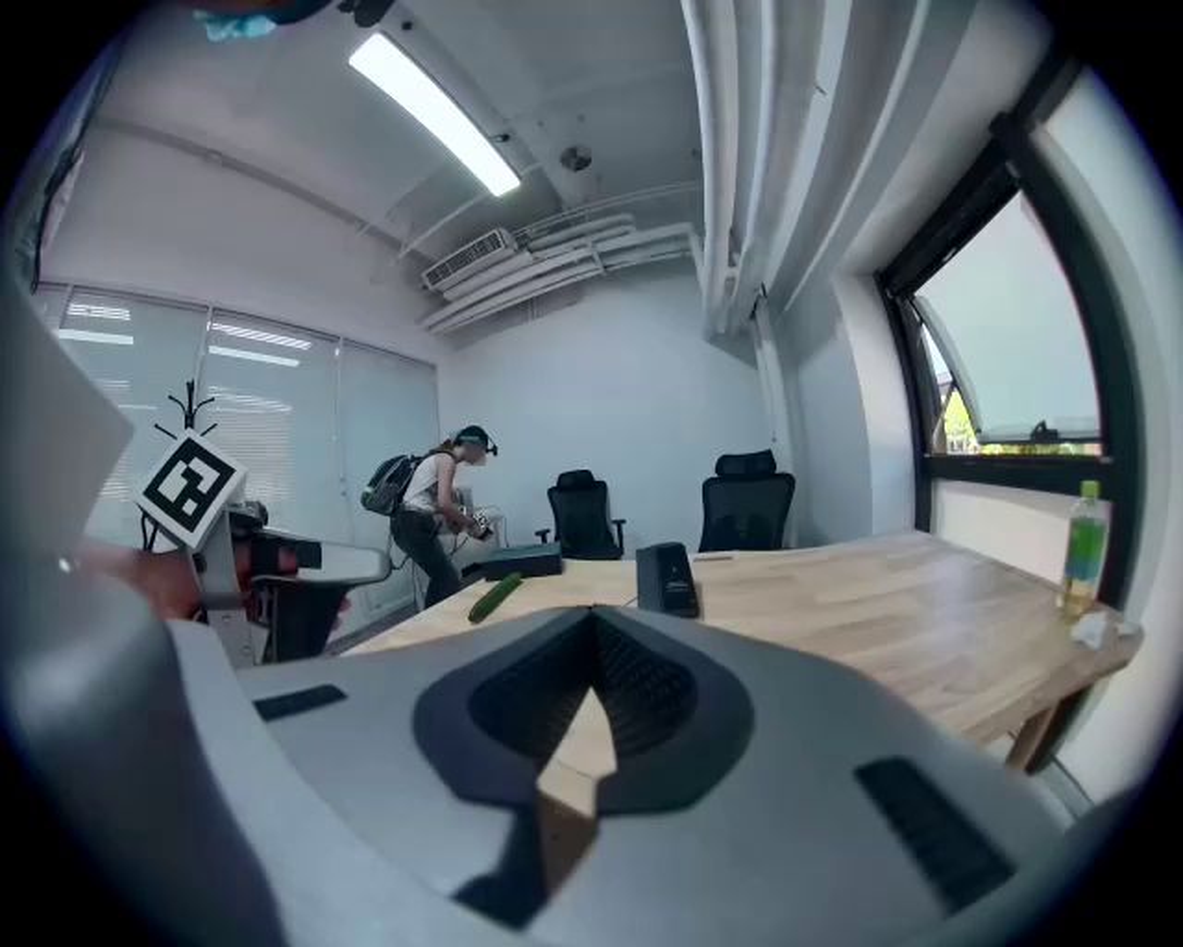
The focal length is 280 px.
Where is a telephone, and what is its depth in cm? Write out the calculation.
Pixel: (664, 578)
Endpoints: (636, 580), (694, 580)
Size in pixels = 694 − 636 = 58 px
Real size ≈ 11.5 cm
Distance from the camera = focal length × real size / size in pixels = 280 × 11.5 / 58 = 55.5 cm
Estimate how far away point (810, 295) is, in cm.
106.9
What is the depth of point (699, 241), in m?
1.528
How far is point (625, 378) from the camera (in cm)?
217.4
